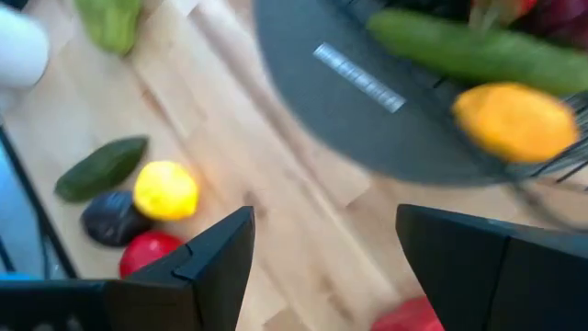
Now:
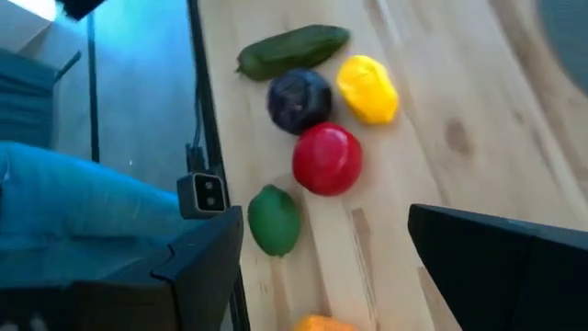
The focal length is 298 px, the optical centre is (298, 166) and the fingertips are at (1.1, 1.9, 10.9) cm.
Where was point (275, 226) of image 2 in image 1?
out of view
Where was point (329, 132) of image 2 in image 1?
[141, 247]
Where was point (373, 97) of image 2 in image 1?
[164, 203]
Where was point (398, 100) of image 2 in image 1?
[199, 188]
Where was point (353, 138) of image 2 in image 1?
[166, 240]
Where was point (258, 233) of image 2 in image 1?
out of view
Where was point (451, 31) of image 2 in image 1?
[220, 114]
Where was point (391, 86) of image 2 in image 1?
[189, 179]
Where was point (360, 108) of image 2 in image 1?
[161, 215]
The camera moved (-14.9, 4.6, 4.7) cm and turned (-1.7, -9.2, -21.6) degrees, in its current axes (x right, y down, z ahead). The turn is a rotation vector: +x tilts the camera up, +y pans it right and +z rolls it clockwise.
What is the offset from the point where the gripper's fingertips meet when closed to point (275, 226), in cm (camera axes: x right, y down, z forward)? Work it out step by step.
Same point in image 1: out of view, so can't triangulate
Depth: about 28.3 cm
Right of the camera = (x - centre x) * depth / focal length = (275 - 298) * 28.3 / 298 = -2.2 cm
Down from the camera = (y - centre y) * depth / focal length = (226 - 166) * 28.3 / 298 = 5.7 cm
From the fingertips = (right, down, depth) - fingertips = (-2.2, 5.7, 28.3) - (1.1, 1.9, 10.9) = (-3.3, 3.8, 17.4) cm
Is that point where the fingertips would close? no
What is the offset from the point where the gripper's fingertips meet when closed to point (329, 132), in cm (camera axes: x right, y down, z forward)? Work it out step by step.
Same point in image 1: (141, 247)
Lens distortion: small
Without the rotation = (141, 247) rotated by (1.7, 9.2, 21.6) degrees = (182, 182)
Disparity in x = 182 - 329 = -147 px
Pixels from centre = 182 - 298 = -116 px
Depth = (focal length * move right - pixels from centre * move ahead) / disparity = (298 * (-14.9) - (-116) * 4.7) / (-147) = (-4440.2 - (-545.2)) / (-147) = -3895 / (-147) = 26.5 cm
Right of the camera = (x - centre x) * depth / focal length = (329 - 298) * 26.5 / 298 = 2.8 cm
Down from the camera = (y - centre y) * depth / focal length = (132 - 166) * 26.5 / 298 = -3.0 cm
From the fingertips = (right, down, depth) - fingertips = (2.8, -3.0, 26.5) - (1.1, 1.9, 10.9) = (1.7, -4.9, 15.6) cm
Is that point where the fingertips would close? no
